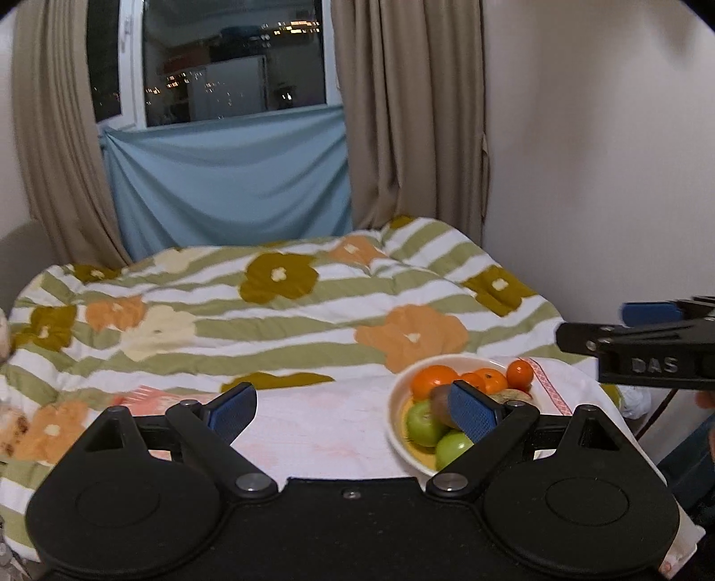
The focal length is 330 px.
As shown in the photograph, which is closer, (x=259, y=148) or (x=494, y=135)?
(x=494, y=135)

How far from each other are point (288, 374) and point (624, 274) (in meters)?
0.988

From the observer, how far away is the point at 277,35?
108.7 cm

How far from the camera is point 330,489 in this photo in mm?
61

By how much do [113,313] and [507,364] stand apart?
42.82 inches

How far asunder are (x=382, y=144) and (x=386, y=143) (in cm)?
1.7

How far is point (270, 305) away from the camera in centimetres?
94.0

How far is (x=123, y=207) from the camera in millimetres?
1270

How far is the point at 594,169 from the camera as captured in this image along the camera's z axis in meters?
0.765

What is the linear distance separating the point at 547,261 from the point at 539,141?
1.512 feet

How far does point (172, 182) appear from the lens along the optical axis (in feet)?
4.246

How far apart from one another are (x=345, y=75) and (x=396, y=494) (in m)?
1.382

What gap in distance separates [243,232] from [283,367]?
0.964 metres

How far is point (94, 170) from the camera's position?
1036mm

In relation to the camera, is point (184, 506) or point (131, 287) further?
point (131, 287)

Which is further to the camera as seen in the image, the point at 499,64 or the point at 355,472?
the point at 499,64

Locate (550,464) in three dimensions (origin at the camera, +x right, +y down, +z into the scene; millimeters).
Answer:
(45, 35, 61)

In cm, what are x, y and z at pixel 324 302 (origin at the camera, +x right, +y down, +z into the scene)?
(-7.7, -2.4, 92.1)

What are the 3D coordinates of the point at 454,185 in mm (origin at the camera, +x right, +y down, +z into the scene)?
(465, -578, 1403)

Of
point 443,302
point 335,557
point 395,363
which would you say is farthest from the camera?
point 443,302

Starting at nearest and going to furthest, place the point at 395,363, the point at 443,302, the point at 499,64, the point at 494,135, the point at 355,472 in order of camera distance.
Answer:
the point at 355,472
the point at 395,363
the point at 443,302
the point at 499,64
the point at 494,135

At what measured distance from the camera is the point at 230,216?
1.443 m

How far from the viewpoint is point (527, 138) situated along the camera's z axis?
102.0cm
